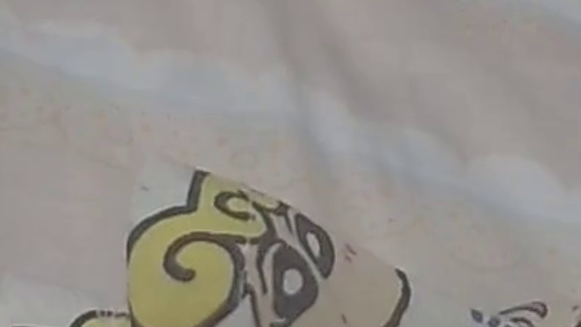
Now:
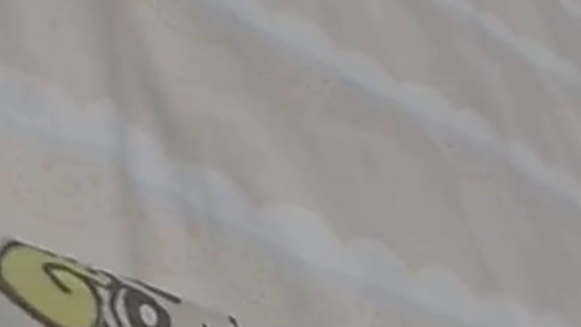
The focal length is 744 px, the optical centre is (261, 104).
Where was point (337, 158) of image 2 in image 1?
[552, 98]
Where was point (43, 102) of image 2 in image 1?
[213, 76]
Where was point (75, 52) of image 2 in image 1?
[243, 23]
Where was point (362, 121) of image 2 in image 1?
[577, 56]
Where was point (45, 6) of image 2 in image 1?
out of view
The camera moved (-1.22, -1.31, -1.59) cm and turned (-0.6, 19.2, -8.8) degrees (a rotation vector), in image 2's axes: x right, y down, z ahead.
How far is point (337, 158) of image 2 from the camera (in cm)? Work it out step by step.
Same point in image 1: (552, 98)
Lens distortion: too large to triangulate
Depth by eye ≈ 22.1 cm
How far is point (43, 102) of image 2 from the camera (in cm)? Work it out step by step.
Same point in image 1: (213, 76)
Lens distortion: small
Corrected for the turn = (213, 76) rotated by (0.6, -19.2, 8.8) degrees = (-46, 38)
Shift in x = -46 - 43 = -89 px
Pixels from centre = -46 - 261 = -307 px
Depth = (focal length · move right - pixels from centre · move ahead) / shift = (744 · (-1.22) - (-307) · (-1.59)) / (-89) = (-907.68 - 488.13) / (-89) = -1395.81 / (-89) = 15.7 cm
